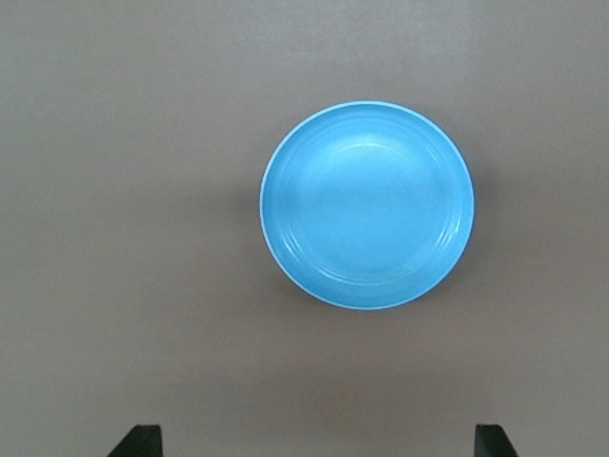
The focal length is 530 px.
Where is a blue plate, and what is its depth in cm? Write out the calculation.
Location: (368, 192)
Opposite edges: (260, 205), (472, 205)
Apparent size = 472 − 260 = 212 px
True size ≈ 19.5 cm
Distance = focal length × true size / apparent size = 530 × 19.5 / 212 = 48.8 cm
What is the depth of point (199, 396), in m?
0.568
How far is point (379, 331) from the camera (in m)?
0.547
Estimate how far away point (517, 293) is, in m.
0.535
